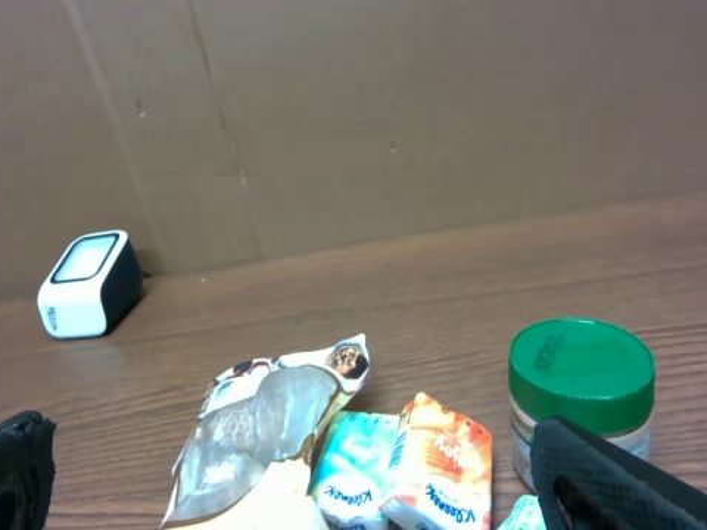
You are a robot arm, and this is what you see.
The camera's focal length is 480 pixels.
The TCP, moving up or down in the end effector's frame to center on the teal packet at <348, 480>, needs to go 15.8 centimeters down.
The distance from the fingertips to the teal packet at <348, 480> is 20.5 centimeters.
